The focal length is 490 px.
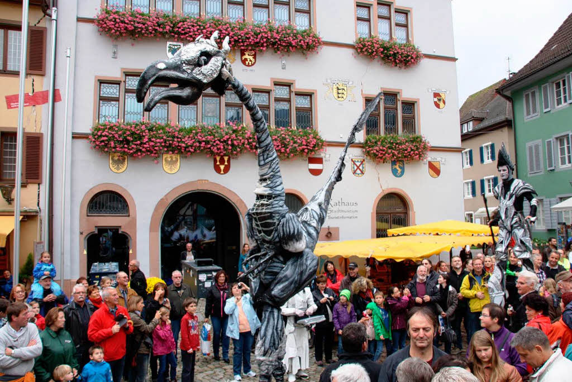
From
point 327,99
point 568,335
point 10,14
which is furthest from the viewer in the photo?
point 327,99

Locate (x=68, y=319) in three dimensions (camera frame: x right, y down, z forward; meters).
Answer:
(-2.75, 1.62, 6.21)

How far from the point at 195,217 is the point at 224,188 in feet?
13.8

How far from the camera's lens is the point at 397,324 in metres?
7.77

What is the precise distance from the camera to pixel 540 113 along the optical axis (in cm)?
2342

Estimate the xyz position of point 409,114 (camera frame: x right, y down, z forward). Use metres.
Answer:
(4.35, -2.70, 17.23)

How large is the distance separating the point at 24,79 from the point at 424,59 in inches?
508

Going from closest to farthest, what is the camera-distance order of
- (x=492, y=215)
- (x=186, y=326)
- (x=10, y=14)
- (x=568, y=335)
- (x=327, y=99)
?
1. (x=568, y=335)
2. (x=186, y=326)
3. (x=492, y=215)
4. (x=10, y=14)
5. (x=327, y=99)

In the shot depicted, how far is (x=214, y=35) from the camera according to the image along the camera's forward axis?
12.9 feet

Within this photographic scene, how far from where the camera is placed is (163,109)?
14422 mm

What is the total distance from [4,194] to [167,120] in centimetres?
469

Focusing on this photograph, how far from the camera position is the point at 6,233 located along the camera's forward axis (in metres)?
11.8

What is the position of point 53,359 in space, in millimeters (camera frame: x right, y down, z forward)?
(-2585, 1882, 5457)

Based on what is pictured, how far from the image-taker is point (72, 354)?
5.66m

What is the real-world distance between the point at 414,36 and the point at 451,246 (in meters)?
9.58

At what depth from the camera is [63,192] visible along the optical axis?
12430mm

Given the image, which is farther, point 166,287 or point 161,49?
point 161,49

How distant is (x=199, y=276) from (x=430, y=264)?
6372 mm

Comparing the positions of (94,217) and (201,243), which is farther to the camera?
(201,243)

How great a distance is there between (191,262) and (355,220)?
5382 mm

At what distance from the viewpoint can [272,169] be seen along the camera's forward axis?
3984 mm

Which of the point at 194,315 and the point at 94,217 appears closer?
the point at 194,315

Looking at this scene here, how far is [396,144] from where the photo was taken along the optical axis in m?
16.1
